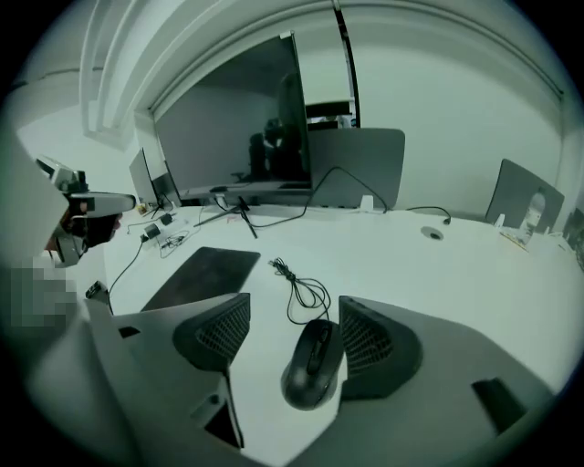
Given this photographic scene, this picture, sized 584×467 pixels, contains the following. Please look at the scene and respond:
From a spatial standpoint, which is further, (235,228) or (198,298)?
(235,228)

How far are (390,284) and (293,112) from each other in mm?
372

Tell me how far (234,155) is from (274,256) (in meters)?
0.280

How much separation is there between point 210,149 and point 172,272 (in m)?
0.359

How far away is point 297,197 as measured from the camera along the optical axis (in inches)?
19.64

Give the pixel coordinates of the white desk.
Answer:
[438,275]

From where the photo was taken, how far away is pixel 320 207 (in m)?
0.486

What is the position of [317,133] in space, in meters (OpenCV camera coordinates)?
(0.068, -0.270, 0.338)

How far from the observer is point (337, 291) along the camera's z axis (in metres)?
0.220

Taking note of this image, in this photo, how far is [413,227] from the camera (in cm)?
32.8

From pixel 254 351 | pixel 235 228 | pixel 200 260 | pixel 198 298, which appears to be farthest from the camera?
pixel 235 228

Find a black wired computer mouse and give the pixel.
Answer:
(310,366)

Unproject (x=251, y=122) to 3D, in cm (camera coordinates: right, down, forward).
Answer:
(-9.3, -24.2, 25.8)

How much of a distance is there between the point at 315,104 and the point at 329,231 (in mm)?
602

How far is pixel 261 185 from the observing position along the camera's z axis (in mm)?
349

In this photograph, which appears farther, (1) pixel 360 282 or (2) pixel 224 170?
(2) pixel 224 170

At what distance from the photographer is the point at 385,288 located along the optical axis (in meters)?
0.206

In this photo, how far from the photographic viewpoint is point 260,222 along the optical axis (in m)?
0.452

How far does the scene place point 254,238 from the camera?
380mm
